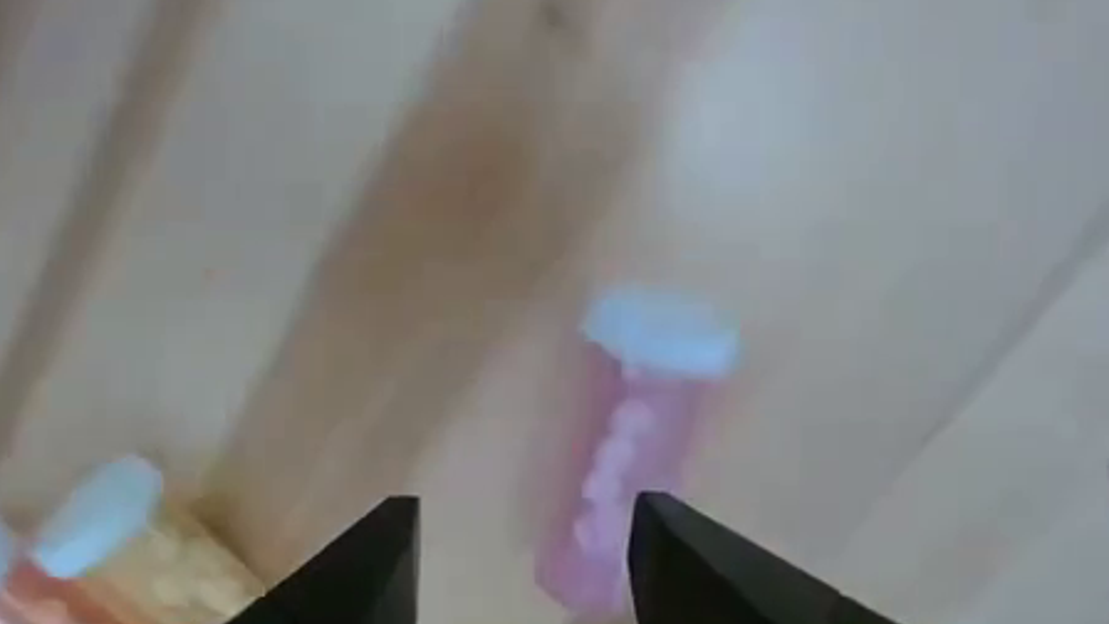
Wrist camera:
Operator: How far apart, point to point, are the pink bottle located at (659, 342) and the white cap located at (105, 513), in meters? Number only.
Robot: 0.12
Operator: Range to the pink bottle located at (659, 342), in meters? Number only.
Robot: 0.16
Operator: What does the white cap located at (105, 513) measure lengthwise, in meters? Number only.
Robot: 0.03
